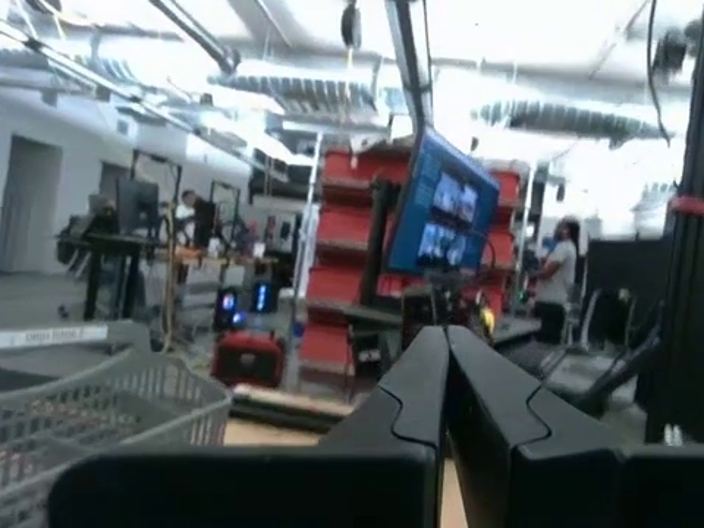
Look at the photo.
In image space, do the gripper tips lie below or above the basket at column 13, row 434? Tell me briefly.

The gripper tips appear above the basket at column 13, row 434 in the picture.

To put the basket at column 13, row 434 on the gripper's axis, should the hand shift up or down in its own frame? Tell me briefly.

Shift down.

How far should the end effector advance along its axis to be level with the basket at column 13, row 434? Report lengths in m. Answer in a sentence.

Along the tool axis, the basket at column 13, row 434 sits beyond the tool tip by 0.204 meters.

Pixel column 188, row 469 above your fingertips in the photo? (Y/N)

N.

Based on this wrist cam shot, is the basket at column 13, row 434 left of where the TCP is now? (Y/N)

Y

